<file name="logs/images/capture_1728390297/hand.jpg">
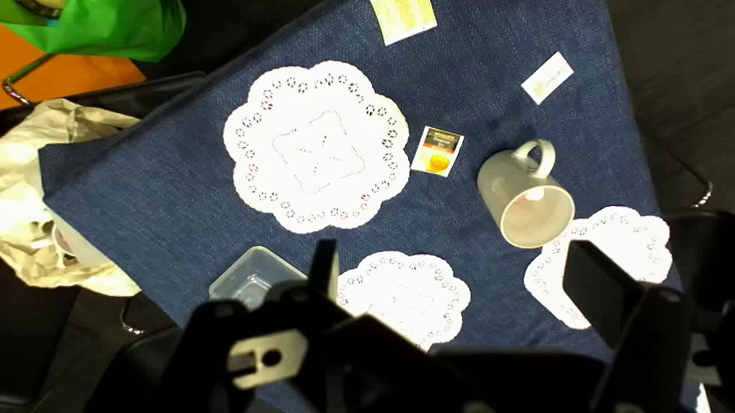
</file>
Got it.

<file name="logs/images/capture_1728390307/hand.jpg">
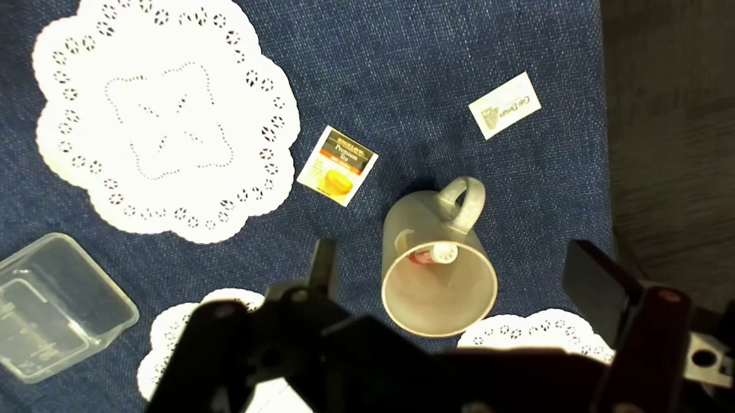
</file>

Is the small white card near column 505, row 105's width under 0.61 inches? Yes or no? no
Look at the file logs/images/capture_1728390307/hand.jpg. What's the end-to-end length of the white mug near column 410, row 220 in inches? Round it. 5 inches
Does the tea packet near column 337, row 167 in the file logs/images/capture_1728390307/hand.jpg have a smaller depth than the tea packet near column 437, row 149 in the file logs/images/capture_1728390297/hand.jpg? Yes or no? yes
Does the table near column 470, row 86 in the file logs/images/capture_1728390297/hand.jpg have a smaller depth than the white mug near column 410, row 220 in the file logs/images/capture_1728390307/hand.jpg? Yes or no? no
